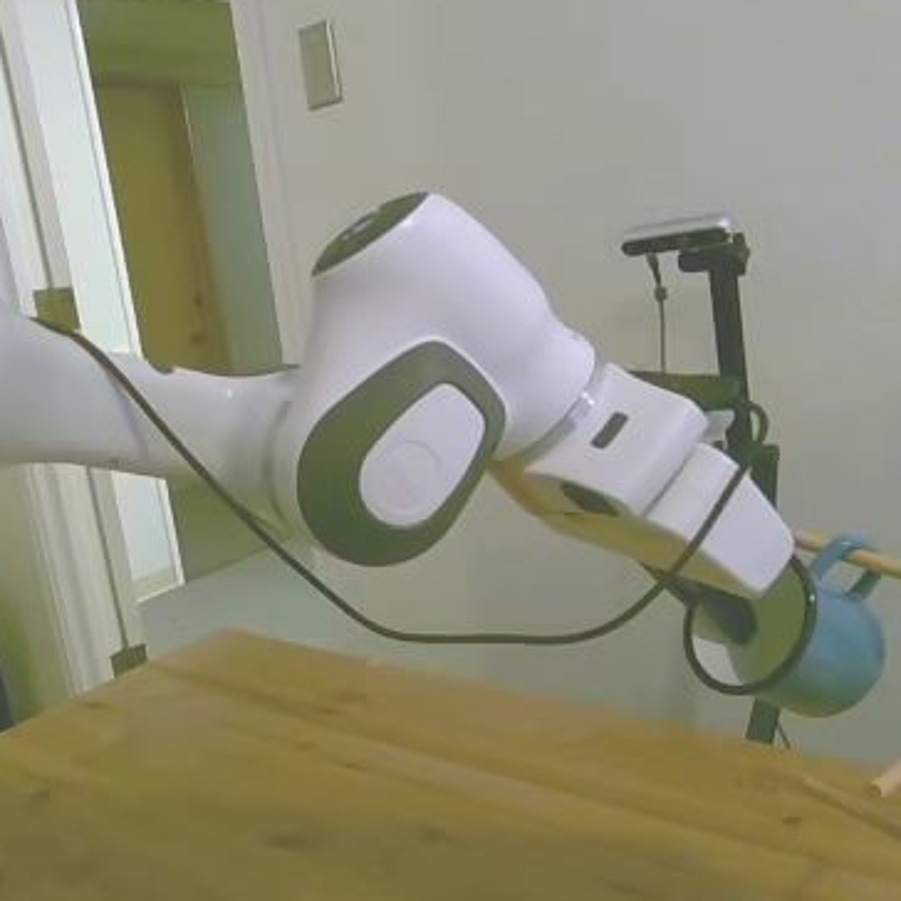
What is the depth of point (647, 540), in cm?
51.9
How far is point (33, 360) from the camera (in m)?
0.448
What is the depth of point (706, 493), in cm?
45.9
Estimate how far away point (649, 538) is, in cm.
51.2
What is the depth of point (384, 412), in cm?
42.9
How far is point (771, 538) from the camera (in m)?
0.470
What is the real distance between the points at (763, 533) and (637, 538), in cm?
7.4
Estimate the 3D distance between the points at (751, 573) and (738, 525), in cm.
2.5
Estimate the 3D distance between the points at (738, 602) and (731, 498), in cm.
14.9
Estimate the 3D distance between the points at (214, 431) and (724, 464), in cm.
26.3
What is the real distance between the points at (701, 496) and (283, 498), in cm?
19.7
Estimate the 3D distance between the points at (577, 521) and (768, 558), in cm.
13.1
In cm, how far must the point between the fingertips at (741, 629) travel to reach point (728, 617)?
2.8
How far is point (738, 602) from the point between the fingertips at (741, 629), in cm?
3.0
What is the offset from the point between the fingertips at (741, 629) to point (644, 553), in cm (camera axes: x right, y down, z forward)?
-7.9, -5.0, -6.7
